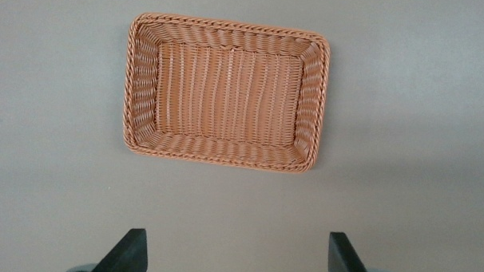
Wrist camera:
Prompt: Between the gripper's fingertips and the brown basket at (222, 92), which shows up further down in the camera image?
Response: The gripper's fingertips

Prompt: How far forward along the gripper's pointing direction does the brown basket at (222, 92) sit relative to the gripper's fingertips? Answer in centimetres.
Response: About 43.5 cm

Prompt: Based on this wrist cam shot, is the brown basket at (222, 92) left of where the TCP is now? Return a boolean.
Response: True

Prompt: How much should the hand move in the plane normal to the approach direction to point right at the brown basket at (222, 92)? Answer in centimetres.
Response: 5.8 cm left; 10.0 cm up

